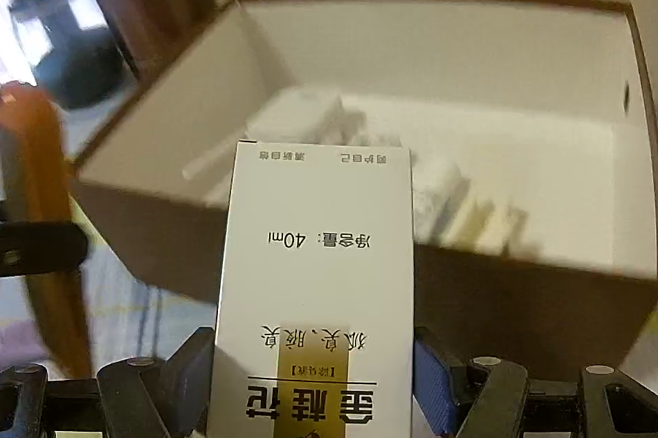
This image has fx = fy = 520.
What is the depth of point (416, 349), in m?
0.124
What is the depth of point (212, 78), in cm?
43.2
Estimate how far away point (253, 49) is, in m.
0.475
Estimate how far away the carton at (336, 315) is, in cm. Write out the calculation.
Actual size ≈ 5.1 cm
Opposite edges: (218, 310), (413, 319)
Size in pixels = sqrt((413 - 218)^2 + (319 - 310)^2) = 195 px
Distance from the camera = focal length * actual size / size in pixels = 520 * 5.1 / 195 = 13.6 cm
